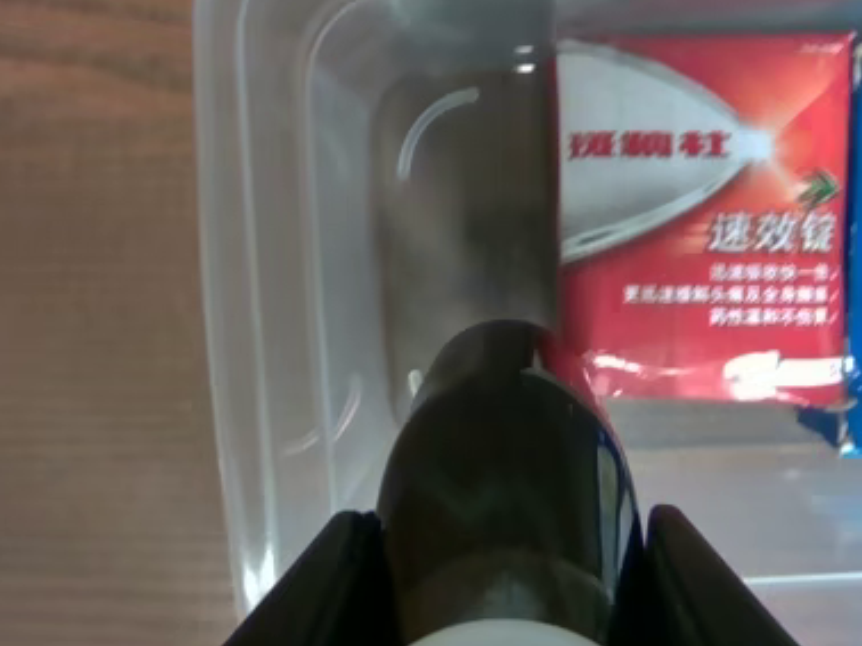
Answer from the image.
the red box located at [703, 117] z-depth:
168mm
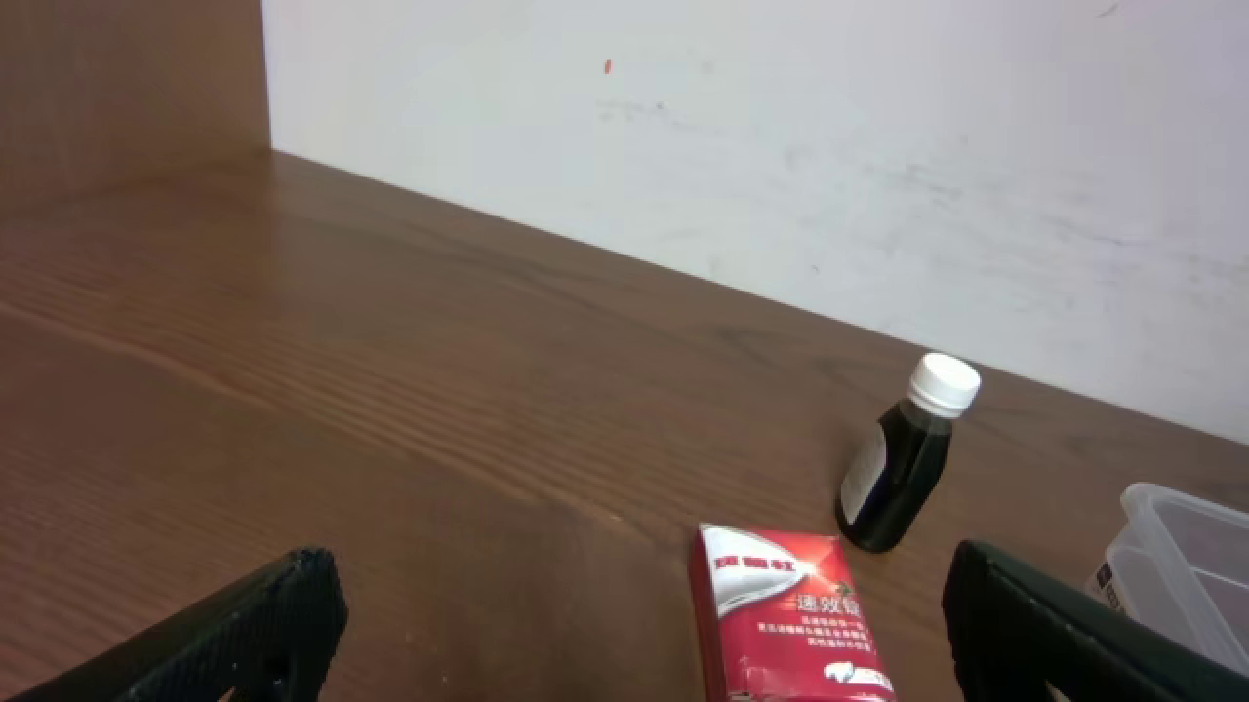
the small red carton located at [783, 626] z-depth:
253mm
